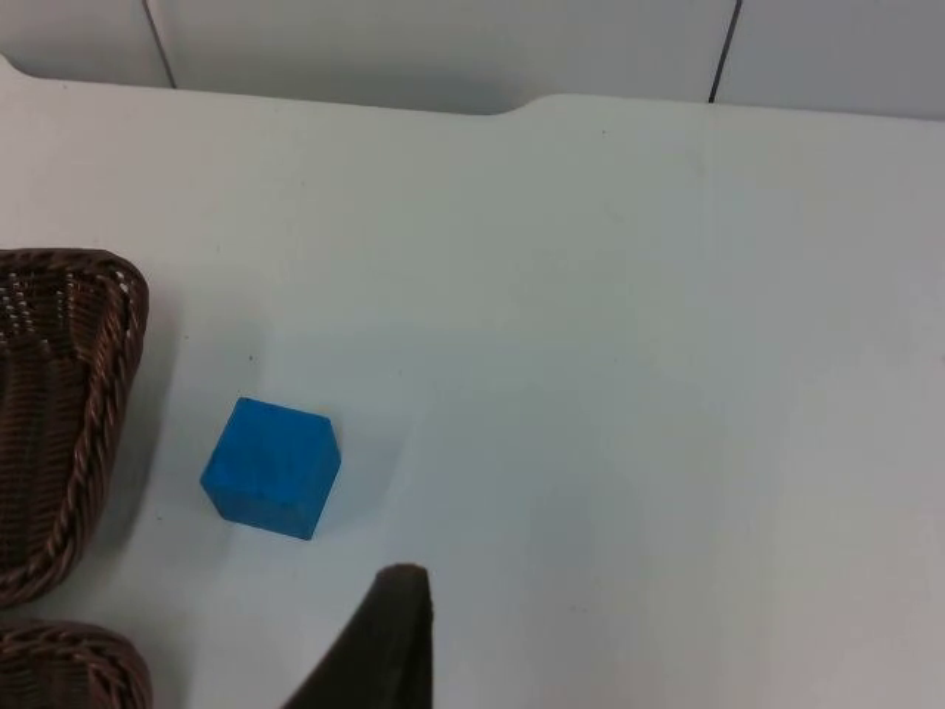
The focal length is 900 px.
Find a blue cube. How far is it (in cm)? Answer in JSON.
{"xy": [269, 467], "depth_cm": 43.5}
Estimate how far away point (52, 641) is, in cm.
37.7
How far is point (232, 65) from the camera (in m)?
0.660
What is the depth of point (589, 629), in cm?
44.3
